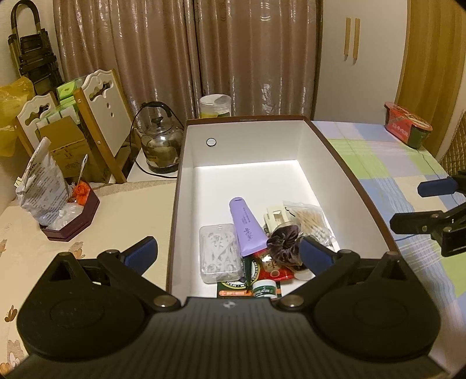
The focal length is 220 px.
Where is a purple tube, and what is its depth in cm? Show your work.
Position in the image: (251, 236)
Edge pixels: (235, 228), (258, 222)
Span in the image = √((258 − 235)² + (228 − 222)²) = 24 px
Actual span ≈ 3.6 cm
Distance from the camera = focal length × actual span / span in the image = 220 × 3.6 / 24 = 33.0 cm
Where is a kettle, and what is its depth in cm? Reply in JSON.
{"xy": [162, 138], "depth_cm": 93.7}
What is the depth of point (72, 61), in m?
1.126
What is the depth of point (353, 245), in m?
0.271
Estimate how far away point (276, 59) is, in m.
1.262
